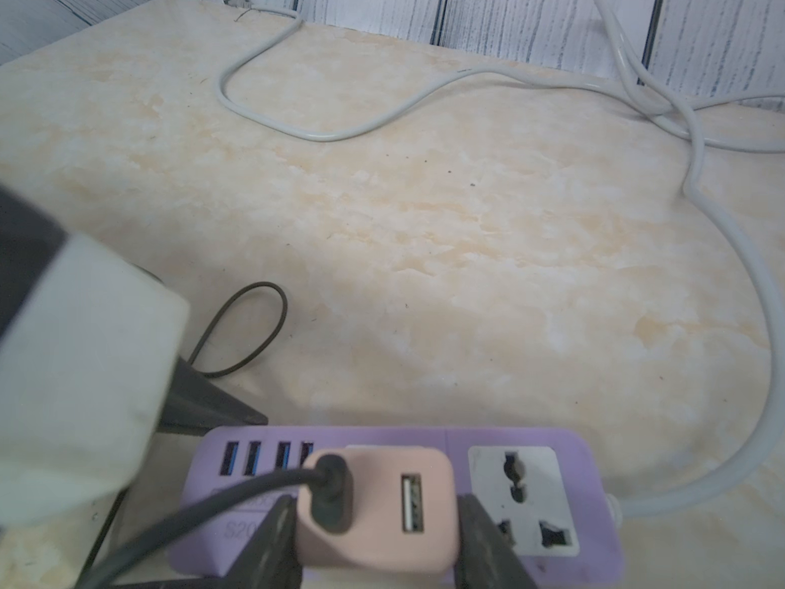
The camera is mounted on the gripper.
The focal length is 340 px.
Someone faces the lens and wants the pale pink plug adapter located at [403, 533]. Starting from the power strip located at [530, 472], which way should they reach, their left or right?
Right.
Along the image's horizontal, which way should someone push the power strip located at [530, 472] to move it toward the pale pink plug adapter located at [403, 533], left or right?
Left.
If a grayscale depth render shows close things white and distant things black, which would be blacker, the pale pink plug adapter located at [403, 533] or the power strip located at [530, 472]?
The power strip.
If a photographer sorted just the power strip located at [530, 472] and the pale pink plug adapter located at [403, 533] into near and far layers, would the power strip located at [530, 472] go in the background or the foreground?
The background.
